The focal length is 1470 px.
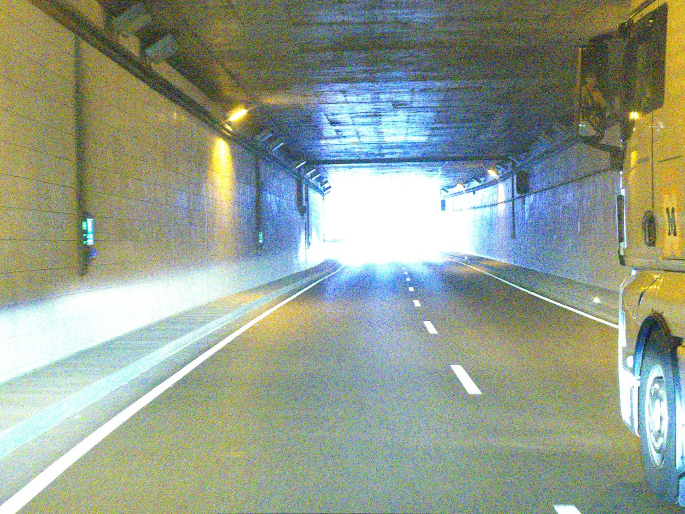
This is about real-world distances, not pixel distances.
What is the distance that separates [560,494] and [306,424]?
3.49 meters

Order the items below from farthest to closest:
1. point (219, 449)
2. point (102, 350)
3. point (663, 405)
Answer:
1. point (102, 350)
2. point (219, 449)
3. point (663, 405)

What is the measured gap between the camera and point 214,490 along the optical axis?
881 cm

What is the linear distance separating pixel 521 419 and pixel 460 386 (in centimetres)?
266

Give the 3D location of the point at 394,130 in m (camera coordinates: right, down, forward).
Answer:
(1.58, -3.77, 44.13)

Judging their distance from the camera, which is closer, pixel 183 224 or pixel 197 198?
pixel 183 224

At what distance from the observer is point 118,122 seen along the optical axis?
62.2ft

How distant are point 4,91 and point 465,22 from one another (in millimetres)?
10266

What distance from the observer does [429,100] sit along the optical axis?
34.3 m

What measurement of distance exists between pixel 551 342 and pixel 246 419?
9.77 m

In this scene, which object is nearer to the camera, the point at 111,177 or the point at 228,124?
the point at 111,177

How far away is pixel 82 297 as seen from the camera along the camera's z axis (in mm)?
16315

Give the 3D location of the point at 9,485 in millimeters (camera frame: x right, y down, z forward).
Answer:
(-1983, 1355, 8709)

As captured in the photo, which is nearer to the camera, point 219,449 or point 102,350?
point 219,449

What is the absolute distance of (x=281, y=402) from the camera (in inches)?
523

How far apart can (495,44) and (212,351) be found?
8325 mm

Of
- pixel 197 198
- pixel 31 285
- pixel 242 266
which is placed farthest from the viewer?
pixel 242 266

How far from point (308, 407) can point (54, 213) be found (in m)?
3.84

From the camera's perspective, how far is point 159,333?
20.6 m

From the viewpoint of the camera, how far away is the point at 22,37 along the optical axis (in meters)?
13.8

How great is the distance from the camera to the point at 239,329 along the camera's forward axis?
932 inches

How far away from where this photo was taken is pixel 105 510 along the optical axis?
26.6 ft

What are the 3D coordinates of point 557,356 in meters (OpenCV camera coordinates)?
(2.70, 1.24, 18.53)
